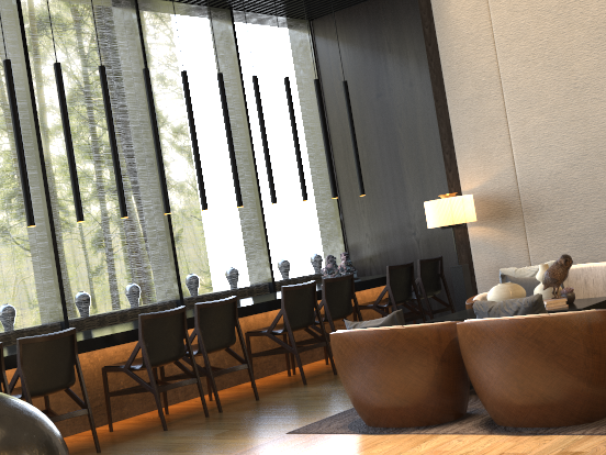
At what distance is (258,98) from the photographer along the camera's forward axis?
30.9ft

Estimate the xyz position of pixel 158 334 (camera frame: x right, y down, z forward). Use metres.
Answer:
(-1.03, 0.77, 6.89)

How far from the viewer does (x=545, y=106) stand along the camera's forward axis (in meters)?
7.40

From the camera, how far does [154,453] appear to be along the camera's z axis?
19.5 ft

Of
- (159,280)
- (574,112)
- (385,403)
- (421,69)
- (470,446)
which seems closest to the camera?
(470,446)

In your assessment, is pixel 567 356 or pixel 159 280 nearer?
pixel 567 356

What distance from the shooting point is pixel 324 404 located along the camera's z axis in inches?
269

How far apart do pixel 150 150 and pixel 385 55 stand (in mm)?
3362

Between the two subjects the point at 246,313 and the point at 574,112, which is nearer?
the point at 574,112

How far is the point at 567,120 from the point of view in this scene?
731cm

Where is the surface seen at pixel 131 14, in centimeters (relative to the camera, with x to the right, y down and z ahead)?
(-178, -220, 996)

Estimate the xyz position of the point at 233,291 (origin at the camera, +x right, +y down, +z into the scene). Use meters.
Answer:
(-0.77, 0.70, 10.60)

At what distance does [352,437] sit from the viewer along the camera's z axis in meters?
5.55

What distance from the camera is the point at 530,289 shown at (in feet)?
22.7

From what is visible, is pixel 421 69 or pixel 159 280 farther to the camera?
pixel 421 69

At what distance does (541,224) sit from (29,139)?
4523mm

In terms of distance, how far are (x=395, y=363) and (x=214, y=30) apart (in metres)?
6.74

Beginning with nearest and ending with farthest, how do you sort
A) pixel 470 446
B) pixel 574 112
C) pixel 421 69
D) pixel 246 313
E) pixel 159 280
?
pixel 470 446
pixel 574 112
pixel 246 313
pixel 159 280
pixel 421 69

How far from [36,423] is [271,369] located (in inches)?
304

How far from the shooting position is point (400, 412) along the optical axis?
5556mm

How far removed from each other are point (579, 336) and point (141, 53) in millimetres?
6278

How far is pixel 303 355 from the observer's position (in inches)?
369

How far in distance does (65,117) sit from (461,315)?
134 inches
